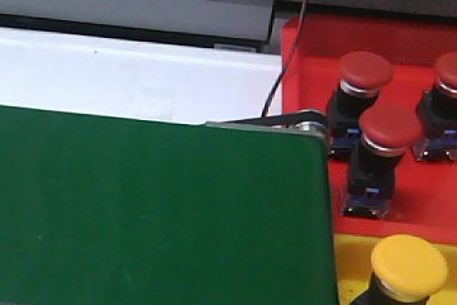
Moving the yellow button at (406, 263) toward the red button at (363, 68): up or down, as seen in the picture?
A. up B. down
A. up
Does the red button at (363, 68) measure more than 2 centimetres in width?
A. No B. Yes
B. Yes
Is the yellow button at (406, 263) too wide for gripper fingers that max out at 2 centimetres?
A. Yes B. No
A. Yes
Horizontal centring check: should the yellow button at (406, 263) move left or right, with the camera held still?
A. right B. left
B. left
